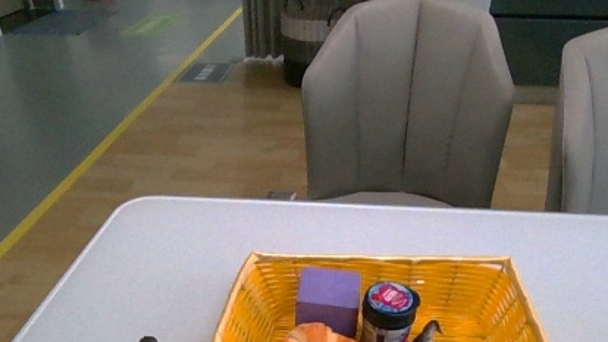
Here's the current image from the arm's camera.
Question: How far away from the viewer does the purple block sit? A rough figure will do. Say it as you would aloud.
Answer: fifty-five centimetres

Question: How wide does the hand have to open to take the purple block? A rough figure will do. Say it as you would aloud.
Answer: six centimetres

